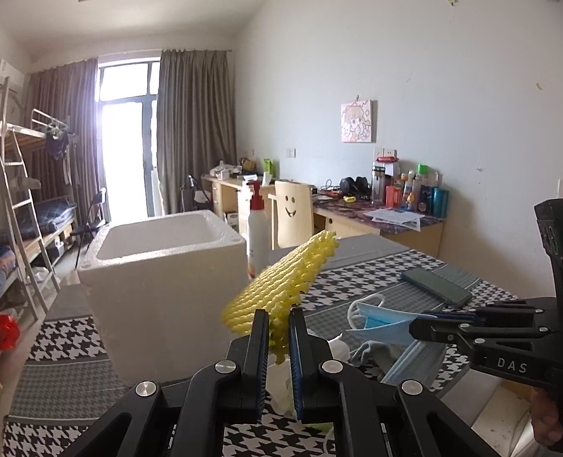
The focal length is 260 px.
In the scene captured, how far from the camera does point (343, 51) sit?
5.236ft

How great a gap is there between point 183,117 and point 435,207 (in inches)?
136.37

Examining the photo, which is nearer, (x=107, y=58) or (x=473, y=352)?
(x=473, y=352)

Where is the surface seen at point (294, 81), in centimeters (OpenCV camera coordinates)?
(12.7, -144.3, 224.0)

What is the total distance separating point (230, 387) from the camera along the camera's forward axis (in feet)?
0.23

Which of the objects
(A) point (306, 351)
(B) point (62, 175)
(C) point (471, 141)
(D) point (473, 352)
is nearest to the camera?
(A) point (306, 351)

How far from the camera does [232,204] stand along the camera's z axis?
278.7 centimetres

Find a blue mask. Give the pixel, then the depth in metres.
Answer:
[385,322], 0.207 metres

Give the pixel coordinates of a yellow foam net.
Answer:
(284, 284)

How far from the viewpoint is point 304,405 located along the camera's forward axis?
62 millimetres

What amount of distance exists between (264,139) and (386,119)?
1779 millimetres

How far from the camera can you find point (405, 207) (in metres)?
1.29

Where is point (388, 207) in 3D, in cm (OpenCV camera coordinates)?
(57.1, -12.2, 131.1)

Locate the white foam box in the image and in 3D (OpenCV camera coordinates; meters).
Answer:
[165, 280], at (-0.108, 0.047, 0.222)

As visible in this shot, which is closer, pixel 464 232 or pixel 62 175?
pixel 464 232

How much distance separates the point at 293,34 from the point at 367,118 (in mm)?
1413

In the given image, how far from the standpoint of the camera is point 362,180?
5.073 ft

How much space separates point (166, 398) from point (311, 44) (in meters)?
2.54

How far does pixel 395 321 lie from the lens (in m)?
0.20

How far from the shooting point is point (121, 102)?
9.768 feet
